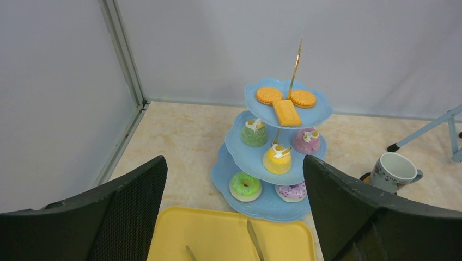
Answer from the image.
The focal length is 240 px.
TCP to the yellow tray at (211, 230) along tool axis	6.4 centimeters
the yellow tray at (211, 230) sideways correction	left: 4.6 centimeters
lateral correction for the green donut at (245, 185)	right
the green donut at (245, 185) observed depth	50.1 centimeters
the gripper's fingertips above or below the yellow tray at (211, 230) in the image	above
